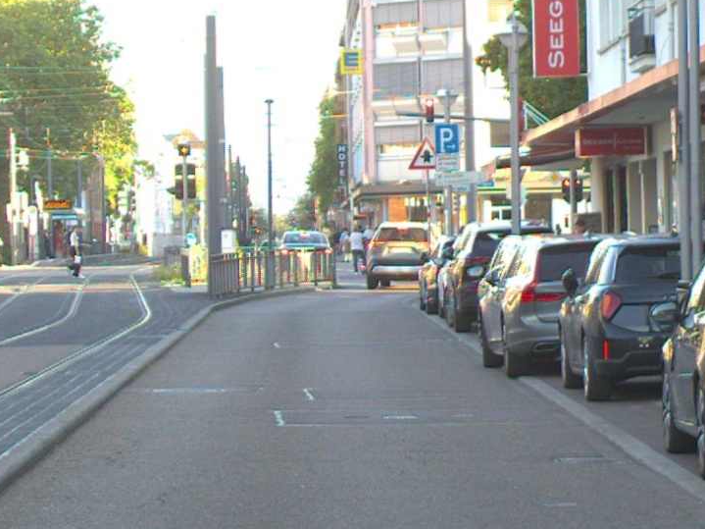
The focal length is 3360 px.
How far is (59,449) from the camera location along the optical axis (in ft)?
74.9

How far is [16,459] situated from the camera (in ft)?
71.4

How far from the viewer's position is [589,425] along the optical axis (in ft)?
88.6

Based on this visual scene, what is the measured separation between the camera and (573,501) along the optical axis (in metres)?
19.3
